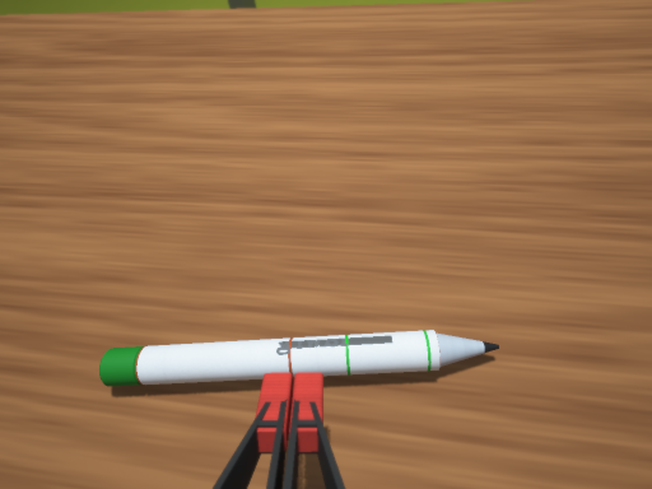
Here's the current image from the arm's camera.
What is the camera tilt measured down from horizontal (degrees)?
About 59°
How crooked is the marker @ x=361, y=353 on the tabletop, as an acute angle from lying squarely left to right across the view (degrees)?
About 2°
